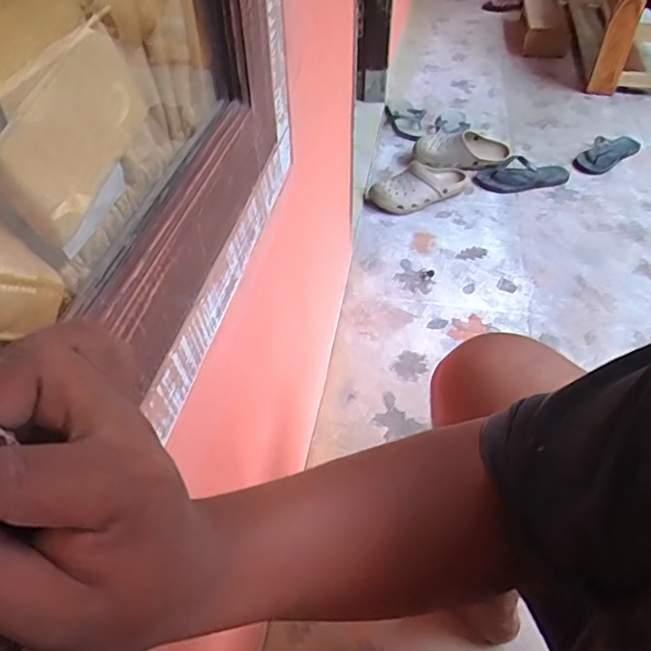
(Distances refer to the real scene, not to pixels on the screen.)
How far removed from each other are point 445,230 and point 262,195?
3.180 feet

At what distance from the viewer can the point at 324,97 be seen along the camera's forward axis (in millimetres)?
1083

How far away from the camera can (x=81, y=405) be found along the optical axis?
191mm

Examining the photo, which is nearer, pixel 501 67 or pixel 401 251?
pixel 401 251

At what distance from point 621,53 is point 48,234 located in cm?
184.9

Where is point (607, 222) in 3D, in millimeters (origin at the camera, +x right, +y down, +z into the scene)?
(680, -249, 1358)

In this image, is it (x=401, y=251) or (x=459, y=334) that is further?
(x=401, y=251)

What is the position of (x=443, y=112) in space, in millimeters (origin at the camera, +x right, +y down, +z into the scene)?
(382, -692, 1831)

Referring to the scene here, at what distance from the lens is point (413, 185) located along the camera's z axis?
1470 millimetres

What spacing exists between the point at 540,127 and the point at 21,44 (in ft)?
5.600

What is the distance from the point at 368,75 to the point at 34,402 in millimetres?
1895

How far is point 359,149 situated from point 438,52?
933 millimetres

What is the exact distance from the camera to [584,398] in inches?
11.69

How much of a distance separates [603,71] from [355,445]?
1431 millimetres

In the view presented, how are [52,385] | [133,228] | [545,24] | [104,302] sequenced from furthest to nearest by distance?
[545,24], [133,228], [104,302], [52,385]

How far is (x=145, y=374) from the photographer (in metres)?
0.328

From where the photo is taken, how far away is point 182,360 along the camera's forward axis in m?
0.381

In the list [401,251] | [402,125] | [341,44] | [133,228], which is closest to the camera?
[133,228]

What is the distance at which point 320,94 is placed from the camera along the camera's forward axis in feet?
3.570

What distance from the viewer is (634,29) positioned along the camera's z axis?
157.2cm

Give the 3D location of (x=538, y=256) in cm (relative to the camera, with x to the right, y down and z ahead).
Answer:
(49.5, -15.9, 130.9)

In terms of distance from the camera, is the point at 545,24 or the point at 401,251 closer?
the point at 401,251

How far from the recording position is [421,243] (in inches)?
54.58
